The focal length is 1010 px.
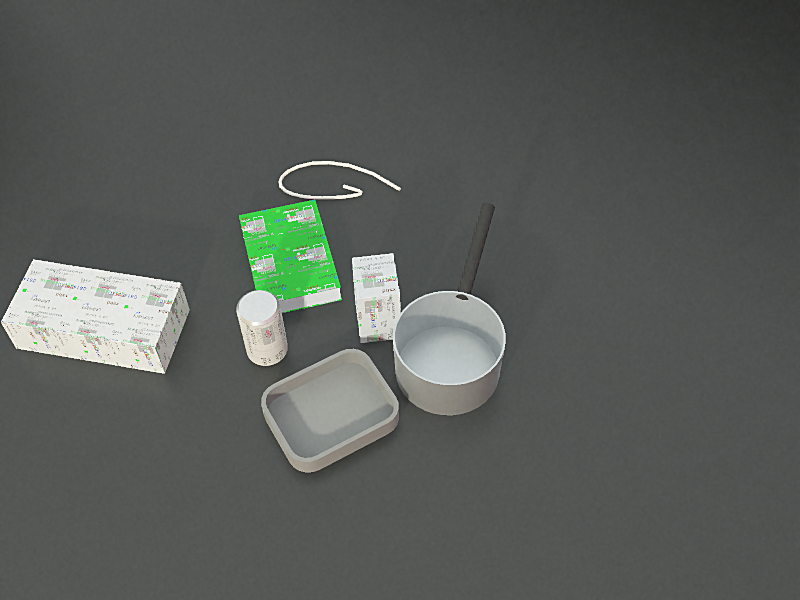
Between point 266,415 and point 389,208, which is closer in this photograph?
point 266,415

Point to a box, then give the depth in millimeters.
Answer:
[97,316], 1578 millimeters

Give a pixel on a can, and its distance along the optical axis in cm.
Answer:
(262, 327), 152.1 cm

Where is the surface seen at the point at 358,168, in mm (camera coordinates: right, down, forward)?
(-76, -240, 1849)

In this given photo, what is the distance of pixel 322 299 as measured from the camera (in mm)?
1674

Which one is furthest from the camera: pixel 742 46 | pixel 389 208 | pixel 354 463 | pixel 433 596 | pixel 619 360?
pixel 742 46

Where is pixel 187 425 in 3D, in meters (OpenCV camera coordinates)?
(-0.325, 0.192, 1.552)

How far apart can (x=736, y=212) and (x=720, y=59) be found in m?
0.400

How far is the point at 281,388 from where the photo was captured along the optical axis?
1.562 metres

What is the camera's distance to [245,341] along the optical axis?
1573mm

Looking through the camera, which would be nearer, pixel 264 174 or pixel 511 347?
pixel 511 347

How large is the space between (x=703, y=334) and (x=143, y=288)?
90.1cm

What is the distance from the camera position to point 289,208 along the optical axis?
1.755 meters

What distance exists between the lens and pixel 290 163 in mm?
1866

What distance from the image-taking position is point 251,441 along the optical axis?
60.43 inches

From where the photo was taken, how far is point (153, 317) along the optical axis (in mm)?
1576

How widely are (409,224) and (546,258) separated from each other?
0.246 m

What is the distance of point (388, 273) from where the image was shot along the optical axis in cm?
156.1

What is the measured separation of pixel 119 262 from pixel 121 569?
0.550 meters
